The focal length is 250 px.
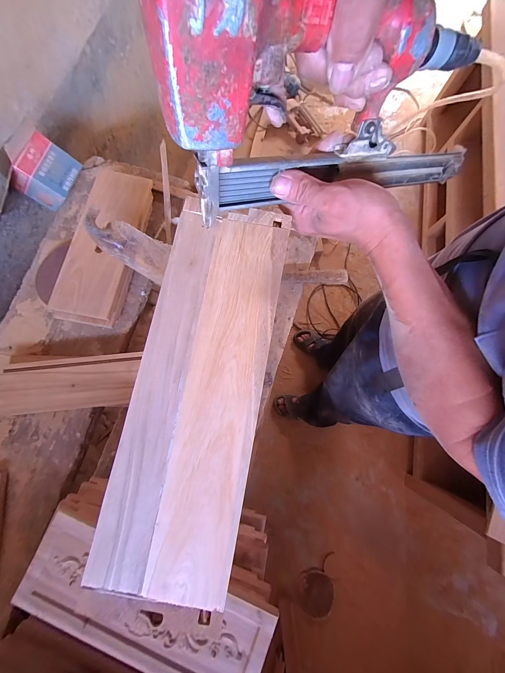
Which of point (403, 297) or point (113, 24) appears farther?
point (113, 24)

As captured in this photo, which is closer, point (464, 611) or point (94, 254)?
point (94, 254)

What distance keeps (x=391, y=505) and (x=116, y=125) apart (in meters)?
1.934

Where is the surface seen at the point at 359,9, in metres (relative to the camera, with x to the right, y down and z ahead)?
(0.062, -0.189, 0.148)

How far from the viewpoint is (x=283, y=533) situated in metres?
1.202

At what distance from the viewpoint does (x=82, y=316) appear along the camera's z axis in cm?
57.0

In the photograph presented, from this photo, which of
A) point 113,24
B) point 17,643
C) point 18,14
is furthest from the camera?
point 113,24

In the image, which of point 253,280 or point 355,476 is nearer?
point 253,280

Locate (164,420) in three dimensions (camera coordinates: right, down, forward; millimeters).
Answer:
(-75, 72, 217)

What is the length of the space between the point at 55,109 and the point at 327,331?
125.9cm

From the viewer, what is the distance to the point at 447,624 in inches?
47.80

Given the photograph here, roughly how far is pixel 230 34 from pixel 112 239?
1.434 feet

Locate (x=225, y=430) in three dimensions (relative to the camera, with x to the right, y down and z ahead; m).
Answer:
(-0.023, 0.080, 0.218)

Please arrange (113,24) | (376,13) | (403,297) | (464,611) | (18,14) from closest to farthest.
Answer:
(376,13), (403,297), (18,14), (113,24), (464,611)

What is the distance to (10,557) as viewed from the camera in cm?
51.8

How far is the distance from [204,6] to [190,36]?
1.3 centimetres

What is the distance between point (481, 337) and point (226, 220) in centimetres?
26.3

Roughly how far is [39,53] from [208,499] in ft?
3.311

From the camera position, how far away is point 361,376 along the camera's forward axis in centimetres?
57.1

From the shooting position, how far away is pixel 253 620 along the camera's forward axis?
1.244 feet

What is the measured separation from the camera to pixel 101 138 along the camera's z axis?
2.825 ft

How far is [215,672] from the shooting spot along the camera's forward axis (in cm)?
36.6

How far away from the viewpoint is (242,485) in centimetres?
21.1
